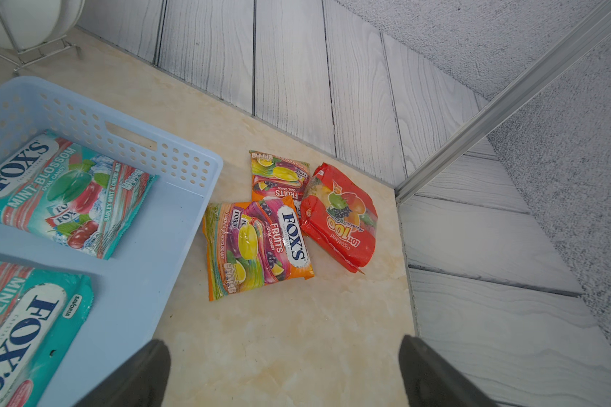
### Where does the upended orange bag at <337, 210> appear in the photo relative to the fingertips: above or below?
above

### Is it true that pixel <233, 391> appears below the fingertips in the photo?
yes

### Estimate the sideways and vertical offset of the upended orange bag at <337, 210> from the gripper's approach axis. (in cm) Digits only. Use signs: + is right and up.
(8.6, -10.7)

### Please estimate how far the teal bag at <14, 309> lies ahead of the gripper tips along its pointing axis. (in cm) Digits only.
9.6

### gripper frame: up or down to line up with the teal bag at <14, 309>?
down

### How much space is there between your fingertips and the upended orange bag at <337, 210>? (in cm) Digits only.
33.5

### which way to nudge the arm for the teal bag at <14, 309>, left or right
left

